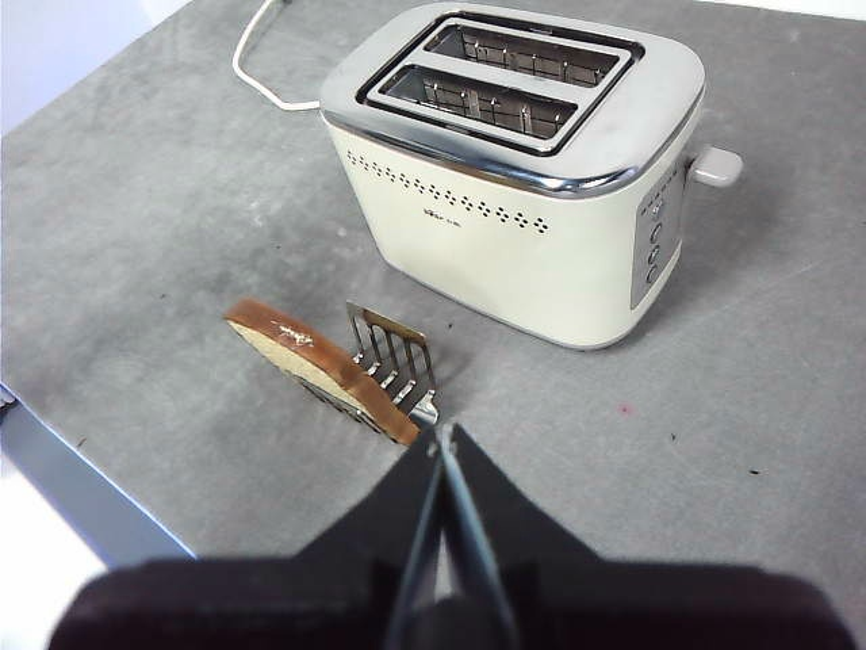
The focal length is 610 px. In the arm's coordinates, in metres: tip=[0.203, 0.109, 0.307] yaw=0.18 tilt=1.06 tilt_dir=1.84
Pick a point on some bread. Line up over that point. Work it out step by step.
Bread: pixel (324, 366)
Going straight down, the gripper lands: below the picture
Offset right in the picture ≈ -0.093 m
Offset up in the picture ≈ 0.147 m
Picture right, in the arm's axes = (cos(yaw), sin(yaw)) = (cos(0.18), sin(0.18)) = (0.984, 0.179)
Picture up, in the arm's axes = (-sin(yaw), cos(yaw)) = (-0.179, 0.984)
Move = offset right × picture right + offset up × picture up = -0.093 × (0.984, 0.179) + 0.147 × (-0.179, 0.984) = (-0.118, 0.128) m
Target = tip + move = (0.203, 0.109) + (-0.118, 0.128) = (0.085, 0.237) m
Distance to move = √((-0.118)² + 0.128²) = 0.174 m
Lined up to begin with (within 0.02 m)? 0.174 ≥ 0.02, so no
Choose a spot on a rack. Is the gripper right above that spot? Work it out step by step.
Rack: pixel (391, 360)
Going straight down, the gripper lands: below the picture
Offset right in the picture ≈ -0.086 m
Offset up in the picture ≈ 0.243 m
Picture right, in the arm's axes = (cos(yaw), sin(yaw)) = (cos(0.18), sin(0.18)) = (0.984, 0.179)
Picture up, in the arm's axes = (-sin(yaw), cos(yaw)) = (-0.179, 0.984)
Move = offset right × picture right + offset up × picture up = -0.086 × (0.984, 0.179) + 0.243 × (-0.179, 0.984) = (-0.128, 0.224) m
Target = tip + move = (0.203, 0.109) + (-0.128, 0.224) = (0.075, 0.333) m
Distance to move = √((-0.128)² + 0.224²) = 0.258 m
Lined up (within 0.02 m)? 0.258 ≥ 0.02, so no
